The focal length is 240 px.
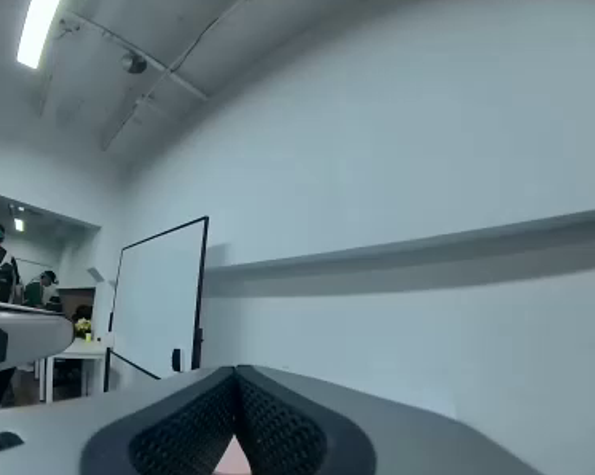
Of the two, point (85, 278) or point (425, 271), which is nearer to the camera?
point (425, 271)

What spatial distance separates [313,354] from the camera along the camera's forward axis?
40.12 inches

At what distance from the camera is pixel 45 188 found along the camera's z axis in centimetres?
175.3

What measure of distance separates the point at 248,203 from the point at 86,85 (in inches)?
88.04

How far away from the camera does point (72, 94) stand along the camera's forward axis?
5.355 feet

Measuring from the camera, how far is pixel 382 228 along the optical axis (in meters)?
0.884

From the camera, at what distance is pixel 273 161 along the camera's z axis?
127.7cm

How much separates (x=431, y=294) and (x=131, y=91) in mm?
2850

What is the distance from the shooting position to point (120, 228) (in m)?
2.395

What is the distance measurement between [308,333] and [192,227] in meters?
0.840

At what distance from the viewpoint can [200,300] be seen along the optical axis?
106.4cm

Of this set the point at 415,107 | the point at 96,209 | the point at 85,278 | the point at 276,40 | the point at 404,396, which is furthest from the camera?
the point at 85,278

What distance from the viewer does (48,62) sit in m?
1.215

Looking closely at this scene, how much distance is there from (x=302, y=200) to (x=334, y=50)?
39.12 inches

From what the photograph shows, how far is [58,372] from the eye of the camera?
5.894 ft

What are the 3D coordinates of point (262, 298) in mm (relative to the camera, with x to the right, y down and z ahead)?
(-180, 328, 1248)

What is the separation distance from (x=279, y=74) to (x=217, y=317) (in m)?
1.676

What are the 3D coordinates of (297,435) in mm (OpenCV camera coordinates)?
(3, 65, 66)

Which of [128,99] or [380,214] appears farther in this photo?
[128,99]

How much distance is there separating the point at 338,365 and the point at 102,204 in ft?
10.262

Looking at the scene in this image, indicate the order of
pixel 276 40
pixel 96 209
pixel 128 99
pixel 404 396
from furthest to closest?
pixel 96 209 > pixel 128 99 > pixel 276 40 > pixel 404 396

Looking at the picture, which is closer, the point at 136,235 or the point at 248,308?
the point at 248,308

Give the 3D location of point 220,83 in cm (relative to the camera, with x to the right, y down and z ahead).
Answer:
(-61.1, -137.3, 186.2)
